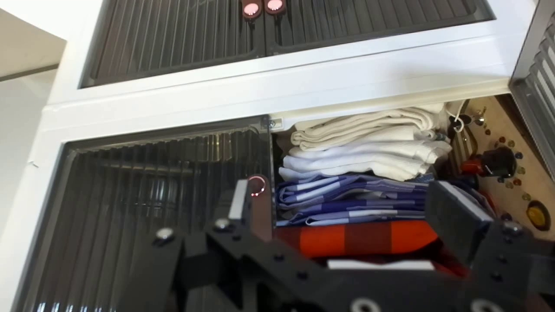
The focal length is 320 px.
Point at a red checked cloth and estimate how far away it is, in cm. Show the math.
Position in the image: (368, 238)
Edges: (355, 223), (357, 255)
Span in the image = √((357 - 355)² + (255 - 223)²) = 32 px
Real span ≈ 3.0 cm
Depth = focal length × real span / span in the image = 320 × 3.0 / 32 = 30.0 cm
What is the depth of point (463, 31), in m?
0.263
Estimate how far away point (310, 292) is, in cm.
7.8
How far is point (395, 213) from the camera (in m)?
0.306
